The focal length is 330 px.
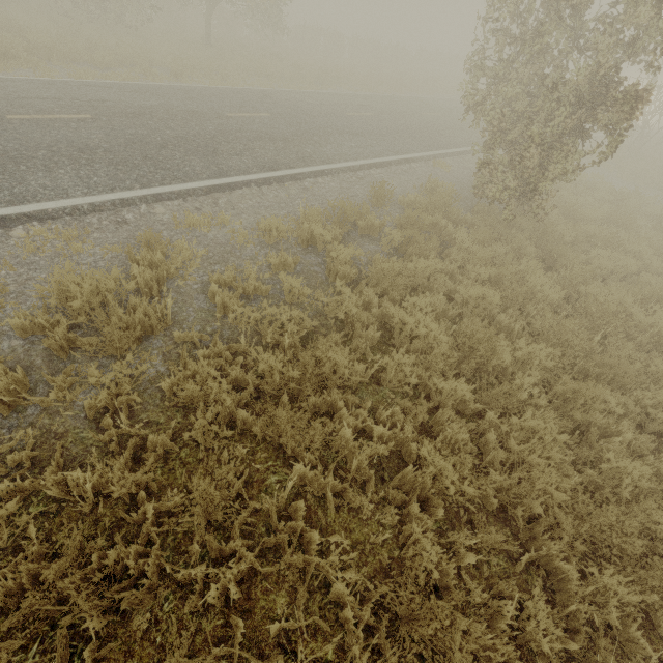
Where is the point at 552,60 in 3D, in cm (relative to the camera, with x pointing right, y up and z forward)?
(524, 642, 786)

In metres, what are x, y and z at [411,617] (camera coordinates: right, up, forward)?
(0.62, -2.20, 2.55)

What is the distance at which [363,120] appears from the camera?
12305 millimetres

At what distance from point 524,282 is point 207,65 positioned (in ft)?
48.6

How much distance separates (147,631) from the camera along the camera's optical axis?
238 cm

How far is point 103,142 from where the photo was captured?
6824 millimetres

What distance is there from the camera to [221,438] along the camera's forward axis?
3455 mm

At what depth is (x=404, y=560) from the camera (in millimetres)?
2992

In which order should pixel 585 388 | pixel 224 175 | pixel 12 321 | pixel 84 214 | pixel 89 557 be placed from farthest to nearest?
pixel 224 175
pixel 84 214
pixel 585 388
pixel 12 321
pixel 89 557

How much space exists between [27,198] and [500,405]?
751 cm

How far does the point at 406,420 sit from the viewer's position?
3729 millimetres

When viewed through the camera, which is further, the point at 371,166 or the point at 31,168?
the point at 371,166

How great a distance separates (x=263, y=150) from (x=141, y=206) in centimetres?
381

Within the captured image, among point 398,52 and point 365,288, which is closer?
point 365,288

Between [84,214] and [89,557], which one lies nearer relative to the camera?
[89,557]

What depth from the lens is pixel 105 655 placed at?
2.26 metres

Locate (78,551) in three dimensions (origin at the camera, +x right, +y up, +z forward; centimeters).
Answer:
(-188, -163, 246)

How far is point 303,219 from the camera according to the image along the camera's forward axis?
612 cm

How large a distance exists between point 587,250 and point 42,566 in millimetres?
11245

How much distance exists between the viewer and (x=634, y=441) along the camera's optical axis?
13.6 feet

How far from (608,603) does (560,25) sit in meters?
10.2

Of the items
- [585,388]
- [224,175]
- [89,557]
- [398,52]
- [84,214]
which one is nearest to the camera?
[89,557]

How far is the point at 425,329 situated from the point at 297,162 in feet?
20.2
